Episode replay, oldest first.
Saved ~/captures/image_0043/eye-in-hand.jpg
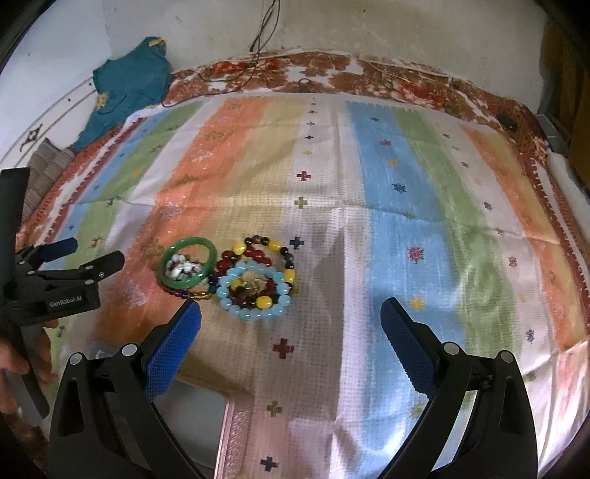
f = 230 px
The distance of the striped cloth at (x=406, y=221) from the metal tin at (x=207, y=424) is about 291 millimetres.
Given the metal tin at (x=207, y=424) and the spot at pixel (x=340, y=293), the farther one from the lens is the spot at pixel (x=340, y=293).
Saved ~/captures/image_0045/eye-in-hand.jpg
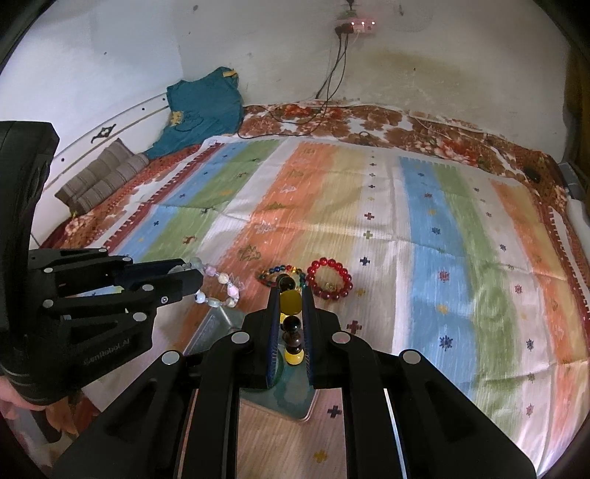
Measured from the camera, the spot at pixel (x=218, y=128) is 822 millimetres away.
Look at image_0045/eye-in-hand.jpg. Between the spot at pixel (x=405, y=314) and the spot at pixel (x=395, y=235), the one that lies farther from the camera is the spot at pixel (x=395, y=235).
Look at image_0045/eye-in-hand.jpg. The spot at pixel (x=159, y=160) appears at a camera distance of 745 millimetres.
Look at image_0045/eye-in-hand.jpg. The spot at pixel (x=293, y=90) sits 902 millimetres from the camera.
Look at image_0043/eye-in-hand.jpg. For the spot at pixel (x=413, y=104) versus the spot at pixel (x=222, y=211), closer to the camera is the spot at pixel (x=222, y=211).
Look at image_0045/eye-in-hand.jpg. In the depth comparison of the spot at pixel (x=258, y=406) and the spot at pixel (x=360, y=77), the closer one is the spot at pixel (x=258, y=406).
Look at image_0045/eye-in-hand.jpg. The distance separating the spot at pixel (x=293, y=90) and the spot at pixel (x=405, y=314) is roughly 1040 millimetres.
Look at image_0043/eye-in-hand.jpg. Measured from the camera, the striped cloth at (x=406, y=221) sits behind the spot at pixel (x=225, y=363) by 77 millimetres.
